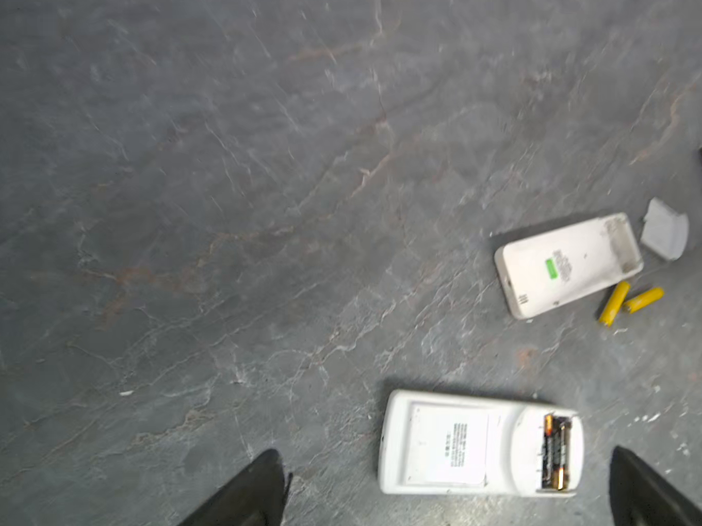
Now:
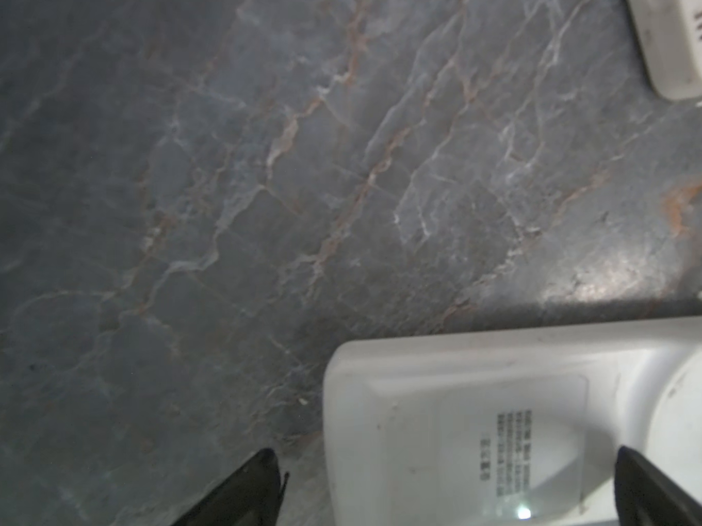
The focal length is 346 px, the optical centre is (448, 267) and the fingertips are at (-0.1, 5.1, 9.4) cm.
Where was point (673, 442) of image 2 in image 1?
[521, 452]
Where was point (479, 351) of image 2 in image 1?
[449, 395]
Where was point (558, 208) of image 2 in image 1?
[480, 349]
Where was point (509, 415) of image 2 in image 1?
[458, 425]
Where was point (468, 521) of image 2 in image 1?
[437, 477]
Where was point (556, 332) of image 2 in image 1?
[477, 396]
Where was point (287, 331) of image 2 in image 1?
[372, 382]
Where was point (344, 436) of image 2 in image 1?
[394, 423]
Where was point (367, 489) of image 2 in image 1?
[399, 451]
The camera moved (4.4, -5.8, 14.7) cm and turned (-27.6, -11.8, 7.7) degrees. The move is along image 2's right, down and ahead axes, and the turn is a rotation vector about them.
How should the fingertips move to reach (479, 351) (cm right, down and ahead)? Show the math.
Match in image 1: (449, 395)
Lens distortion: small, but non-square pixels can throw off triangulation
Depth by eye ~ 8.5 cm
Right of the camera ~ 0.7 cm
Down from the camera ~ 1.9 cm
Offset = (right, down, depth) - fingertips = (0.7, 1.9, 8.5) - (-0.1, 5.1, 9.4) = (0.8, -3.2, -0.9) cm
Would the fingertips close on that exact spot? no
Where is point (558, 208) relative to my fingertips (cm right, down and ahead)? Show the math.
Match in image 1: (480, 349)
Lens distortion: small, but non-square pixels can throw off triangulation
Depth by eye ~ 9.6 cm
Right of the camera = (x - centre x) * depth / focal length = (558 - 448) * 9.6 / 346 = 3.1 cm
Down from the camera = (y - centre y) * depth / focal length = (208 - 267) * 9.6 / 346 = -1.6 cm
Offset = (right, down, depth) - fingertips = (3.1, -1.6, 9.6) - (-0.1, 5.1, 9.4) = (3.2, -6.7, 0.2) cm
Would the fingertips close on that exact spot? no
